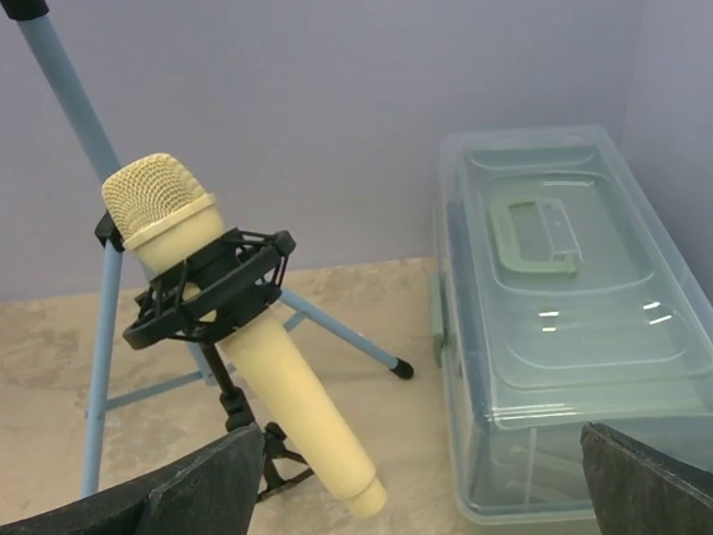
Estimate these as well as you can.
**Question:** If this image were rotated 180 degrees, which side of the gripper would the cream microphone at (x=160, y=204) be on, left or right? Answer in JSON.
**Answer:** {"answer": "right"}

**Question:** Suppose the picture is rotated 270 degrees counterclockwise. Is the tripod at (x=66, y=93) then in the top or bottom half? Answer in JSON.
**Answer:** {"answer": "top"}

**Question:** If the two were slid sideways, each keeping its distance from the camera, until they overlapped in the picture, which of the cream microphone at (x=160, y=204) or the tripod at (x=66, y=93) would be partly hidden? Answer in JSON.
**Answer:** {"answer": "the tripod"}

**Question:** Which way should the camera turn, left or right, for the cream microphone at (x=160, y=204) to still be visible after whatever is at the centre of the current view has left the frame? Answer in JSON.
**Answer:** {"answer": "left"}

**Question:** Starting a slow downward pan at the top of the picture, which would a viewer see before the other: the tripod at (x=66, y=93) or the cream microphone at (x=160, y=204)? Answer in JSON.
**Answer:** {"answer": "the tripod"}

